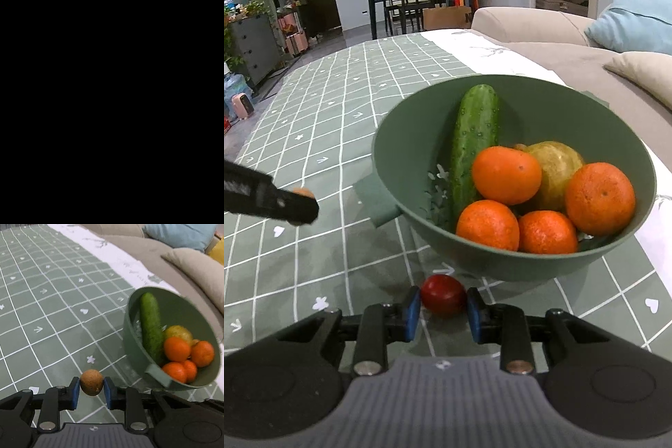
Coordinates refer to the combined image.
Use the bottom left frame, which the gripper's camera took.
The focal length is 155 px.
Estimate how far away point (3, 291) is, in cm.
29.3
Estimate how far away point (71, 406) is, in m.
0.098
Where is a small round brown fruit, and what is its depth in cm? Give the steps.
Location: (91, 382)
Opposite edges: (91, 369), (91, 396)
Size in pixels = 396 - 369 = 27 px
Real size ≈ 2.6 cm
Depth = focal length * real size / size in pixels = 155 * 2.6 / 27 = 14.9 cm
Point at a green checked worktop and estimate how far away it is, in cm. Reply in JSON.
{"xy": [13, 313], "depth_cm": 26.7}
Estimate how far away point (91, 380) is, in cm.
14.2
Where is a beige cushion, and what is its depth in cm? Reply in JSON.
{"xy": [208, 282], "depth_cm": 42.8}
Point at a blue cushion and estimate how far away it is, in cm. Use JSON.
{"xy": [180, 227], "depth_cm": 65.3}
